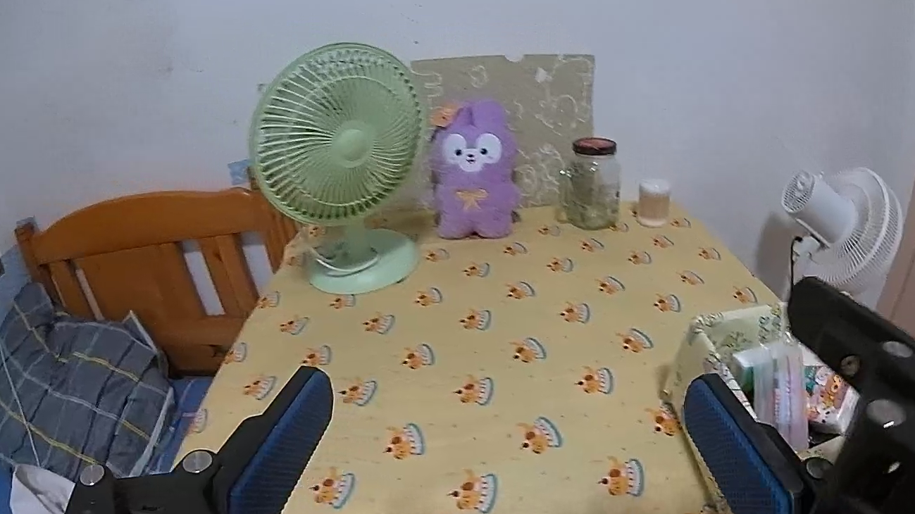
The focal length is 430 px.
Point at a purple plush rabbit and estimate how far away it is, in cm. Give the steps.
Pixel: (473, 179)
Edge pixels: (470, 101), (479, 236)
Apparent size = √((479 - 470)² + (236 - 101)²) = 135 px
Physical size ≈ 22.3 cm
Distance from the camera = focal length × physical size / apparent size = 430 × 22.3 / 135 = 71.0 cm
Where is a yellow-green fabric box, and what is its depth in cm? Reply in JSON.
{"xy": [702, 344], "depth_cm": 29.6}
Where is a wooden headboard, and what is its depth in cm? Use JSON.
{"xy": [149, 249], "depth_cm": 69.6}
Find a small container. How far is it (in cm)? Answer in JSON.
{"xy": [654, 201], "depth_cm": 69.0}
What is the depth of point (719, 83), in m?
0.724
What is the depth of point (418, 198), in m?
0.768
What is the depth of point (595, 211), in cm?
69.4
